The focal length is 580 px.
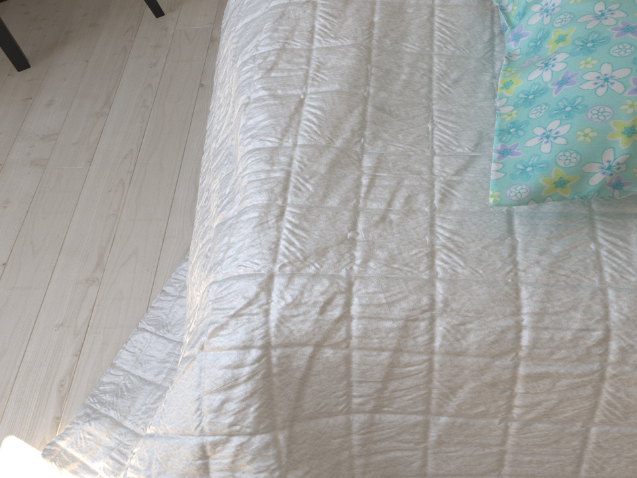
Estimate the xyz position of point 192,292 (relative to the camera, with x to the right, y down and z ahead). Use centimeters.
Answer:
(-18, 7, 83)

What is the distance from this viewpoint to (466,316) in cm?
58

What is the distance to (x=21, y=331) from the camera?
1182mm

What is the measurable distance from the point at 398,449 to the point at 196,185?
840 millimetres

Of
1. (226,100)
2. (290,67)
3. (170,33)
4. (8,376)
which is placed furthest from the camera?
(170,33)

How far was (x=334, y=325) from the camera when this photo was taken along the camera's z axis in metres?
0.59

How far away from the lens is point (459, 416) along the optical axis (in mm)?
624

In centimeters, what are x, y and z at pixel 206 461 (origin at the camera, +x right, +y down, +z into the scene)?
(-11, 22, 62)

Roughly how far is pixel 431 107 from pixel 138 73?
1075 mm

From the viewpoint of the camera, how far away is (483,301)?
57 centimetres

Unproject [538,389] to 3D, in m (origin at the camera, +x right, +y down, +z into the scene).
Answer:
(0.22, 0.15, 0.59)

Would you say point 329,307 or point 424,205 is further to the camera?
point 424,205

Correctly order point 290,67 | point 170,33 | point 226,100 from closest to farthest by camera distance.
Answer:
1. point 290,67
2. point 226,100
3. point 170,33

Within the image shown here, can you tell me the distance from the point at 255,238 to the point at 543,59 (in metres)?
0.36

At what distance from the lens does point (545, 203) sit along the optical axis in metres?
0.62

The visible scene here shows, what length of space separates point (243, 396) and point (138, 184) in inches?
33.9

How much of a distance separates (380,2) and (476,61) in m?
0.16

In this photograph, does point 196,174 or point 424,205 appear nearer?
point 424,205

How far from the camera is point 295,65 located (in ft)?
2.46

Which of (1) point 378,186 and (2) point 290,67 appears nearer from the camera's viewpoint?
(1) point 378,186

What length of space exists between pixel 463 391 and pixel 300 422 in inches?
6.6

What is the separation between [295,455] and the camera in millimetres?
610

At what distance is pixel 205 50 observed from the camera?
1.56 meters
